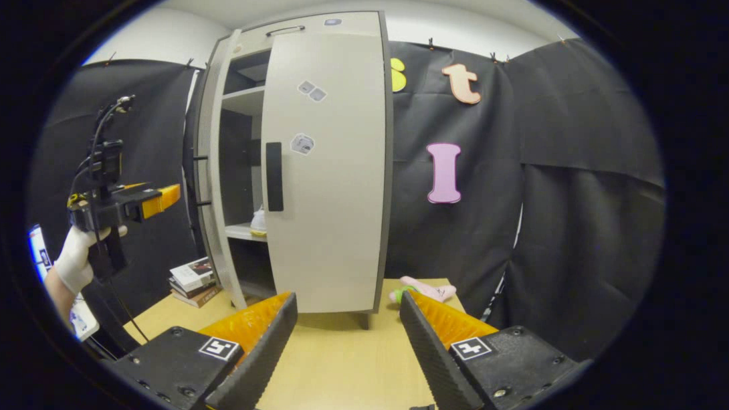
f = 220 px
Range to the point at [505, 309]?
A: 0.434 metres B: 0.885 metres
B

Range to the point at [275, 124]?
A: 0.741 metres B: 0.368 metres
B

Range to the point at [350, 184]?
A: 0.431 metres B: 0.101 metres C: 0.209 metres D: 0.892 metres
A

